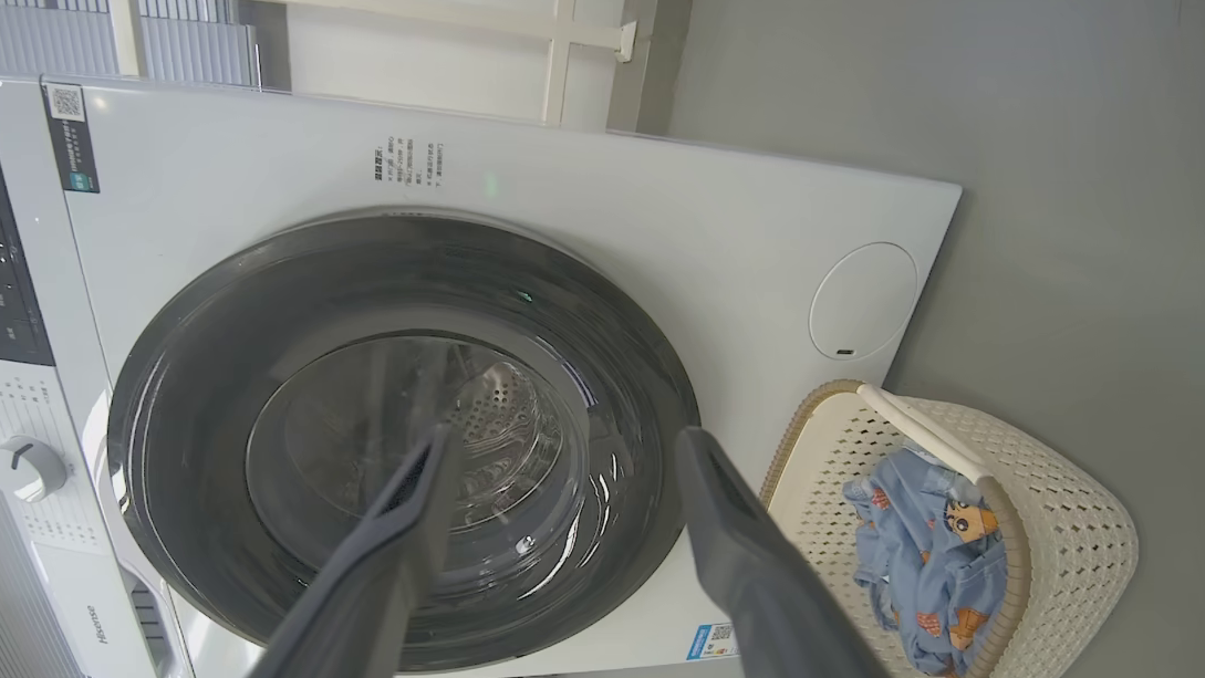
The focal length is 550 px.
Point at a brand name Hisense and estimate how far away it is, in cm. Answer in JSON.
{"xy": [96, 622], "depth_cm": 50.6}
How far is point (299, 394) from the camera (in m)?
0.443
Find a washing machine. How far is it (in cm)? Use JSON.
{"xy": [619, 211], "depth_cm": 40.9}
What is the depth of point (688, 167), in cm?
40.3
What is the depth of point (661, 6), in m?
0.995
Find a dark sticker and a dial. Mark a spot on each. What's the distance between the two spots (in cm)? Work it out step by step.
Dark sticker: at (71, 138), depth ~ 34.0 cm
Dial: at (20, 468), depth ~ 41.9 cm
Gap across the image ~ 25.6 cm
Depth gap = 41.9 - 34.0 = 7.9 cm
Total distance = sqrt(gap across the image**2 + depth gap**2) = sqrt(25.6**2 + 7.9**2) = 26.8 cm
